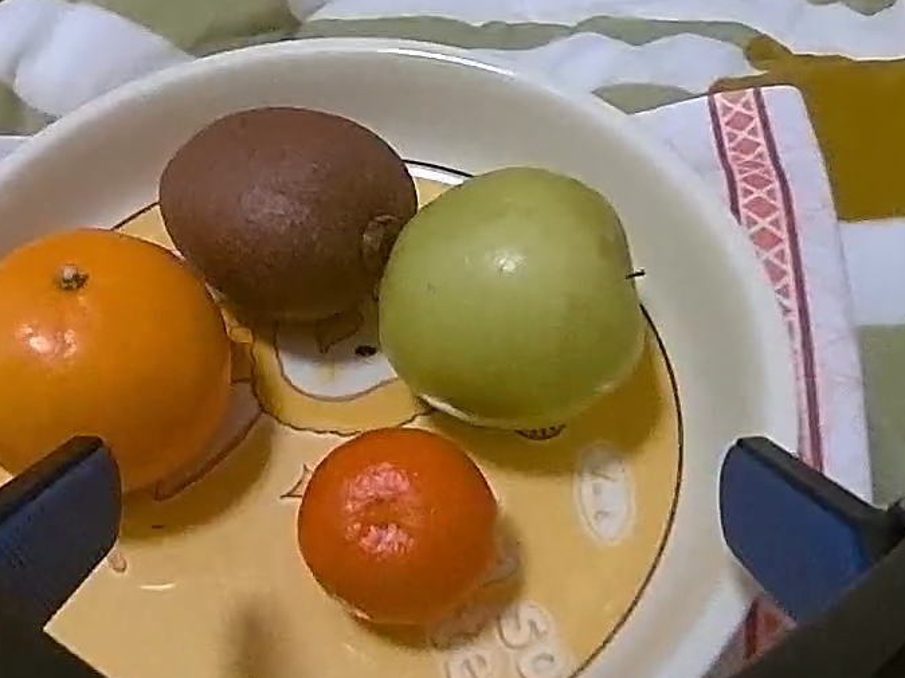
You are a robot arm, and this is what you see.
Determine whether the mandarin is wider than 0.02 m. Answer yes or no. Yes.
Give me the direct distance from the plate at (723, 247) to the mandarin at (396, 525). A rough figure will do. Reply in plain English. Around 0.09 m.
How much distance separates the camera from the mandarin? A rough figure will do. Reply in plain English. That's 0.17 m.
